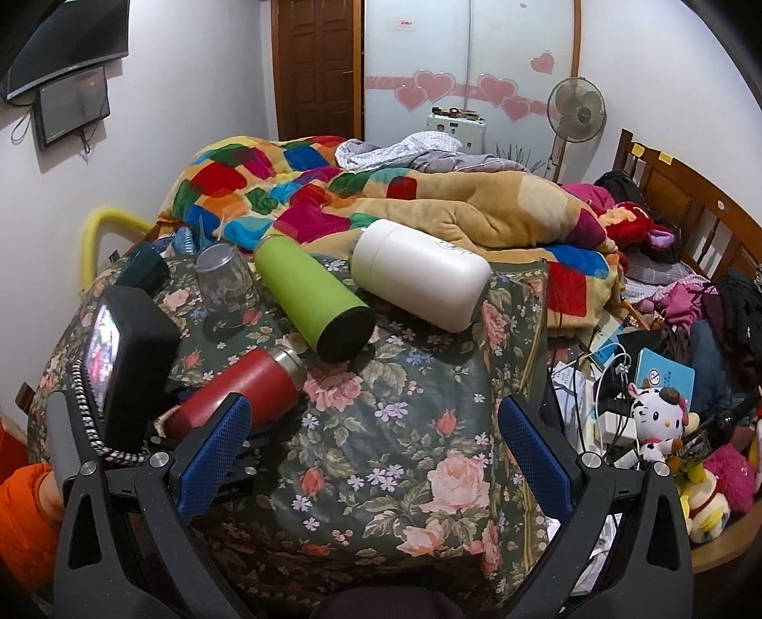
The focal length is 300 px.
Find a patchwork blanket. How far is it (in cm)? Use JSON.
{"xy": [244, 190], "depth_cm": 73.2}
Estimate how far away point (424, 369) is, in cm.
28.0
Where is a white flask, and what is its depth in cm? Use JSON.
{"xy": [437, 280], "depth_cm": 26.2}
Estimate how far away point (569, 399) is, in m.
0.408
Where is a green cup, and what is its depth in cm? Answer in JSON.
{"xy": [326, 312], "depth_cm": 24.9}
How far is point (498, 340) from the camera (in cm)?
34.6
